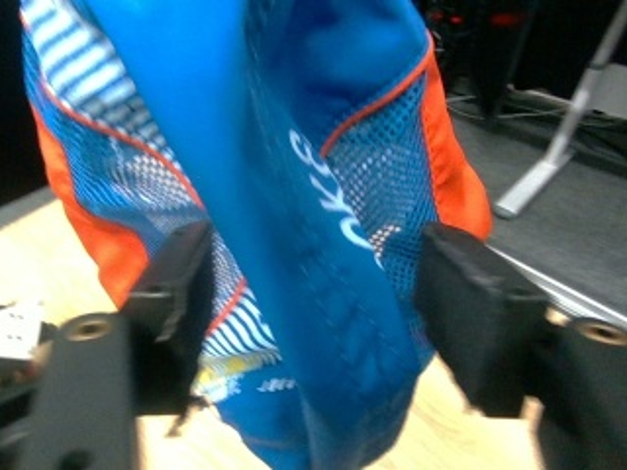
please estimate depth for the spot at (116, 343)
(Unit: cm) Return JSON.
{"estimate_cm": 6}
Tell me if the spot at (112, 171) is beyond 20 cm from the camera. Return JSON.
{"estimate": false}
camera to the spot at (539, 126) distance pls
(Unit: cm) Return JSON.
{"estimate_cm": 189}
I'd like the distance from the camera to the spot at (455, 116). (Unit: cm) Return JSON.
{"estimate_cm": 195}
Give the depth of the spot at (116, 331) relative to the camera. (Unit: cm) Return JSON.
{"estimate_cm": 7}
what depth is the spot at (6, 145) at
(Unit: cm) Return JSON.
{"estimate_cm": 103}
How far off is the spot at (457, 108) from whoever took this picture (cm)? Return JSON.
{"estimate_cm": 199}
